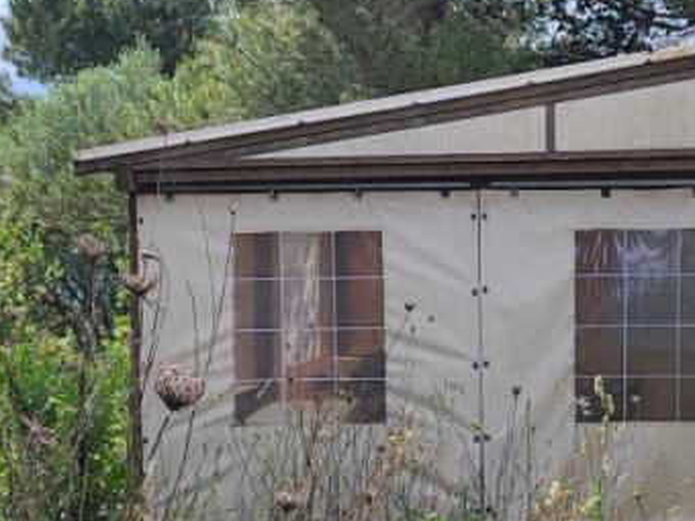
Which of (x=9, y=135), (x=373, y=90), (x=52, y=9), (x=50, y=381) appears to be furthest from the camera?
(x=52, y=9)

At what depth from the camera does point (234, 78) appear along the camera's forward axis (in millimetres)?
15112

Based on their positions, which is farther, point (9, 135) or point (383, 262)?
point (9, 135)

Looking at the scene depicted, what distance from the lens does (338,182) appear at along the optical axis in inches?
299

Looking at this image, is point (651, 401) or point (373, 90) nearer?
point (651, 401)

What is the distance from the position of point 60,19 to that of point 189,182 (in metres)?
21.1

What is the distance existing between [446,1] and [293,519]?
10164 millimetres

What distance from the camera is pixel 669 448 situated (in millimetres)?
7284

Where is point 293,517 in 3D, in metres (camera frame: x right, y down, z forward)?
(-0.18, 0.85, 4.60)

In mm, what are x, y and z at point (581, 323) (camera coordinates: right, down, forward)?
(1265, 339, 7387)

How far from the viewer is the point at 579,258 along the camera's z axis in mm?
7380

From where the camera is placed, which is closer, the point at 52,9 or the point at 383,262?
the point at 383,262

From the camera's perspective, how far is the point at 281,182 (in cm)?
764

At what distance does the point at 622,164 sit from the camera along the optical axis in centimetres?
719

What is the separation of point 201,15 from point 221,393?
19166 mm

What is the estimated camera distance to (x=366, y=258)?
764cm

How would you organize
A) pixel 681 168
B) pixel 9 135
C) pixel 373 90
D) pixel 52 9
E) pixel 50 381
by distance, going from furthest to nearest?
pixel 52 9
pixel 9 135
pixel 373 90
pixel 50 381
pixel 681 168

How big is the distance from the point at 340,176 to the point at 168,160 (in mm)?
905

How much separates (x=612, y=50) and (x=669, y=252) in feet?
22.3

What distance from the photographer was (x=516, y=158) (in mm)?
7305

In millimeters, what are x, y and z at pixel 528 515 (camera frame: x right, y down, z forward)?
(503, 714, 3799)

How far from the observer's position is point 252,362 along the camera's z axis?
778cm

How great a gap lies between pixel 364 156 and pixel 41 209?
9.51 meters
